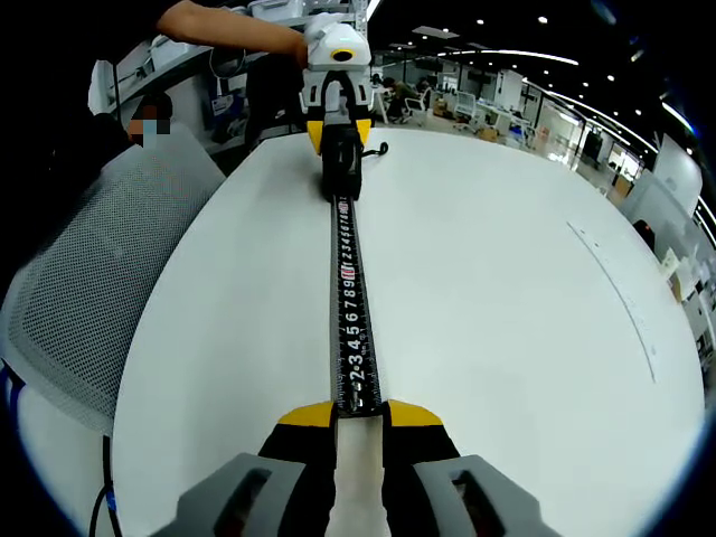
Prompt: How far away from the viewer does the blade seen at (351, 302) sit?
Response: Approximately 164 mm.

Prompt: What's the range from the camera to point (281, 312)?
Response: It's 167 mm away.

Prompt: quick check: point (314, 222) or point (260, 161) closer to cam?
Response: Point (314, 222).

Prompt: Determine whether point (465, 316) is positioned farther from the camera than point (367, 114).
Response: no

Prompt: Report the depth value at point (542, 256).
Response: Depth: 214 mm.

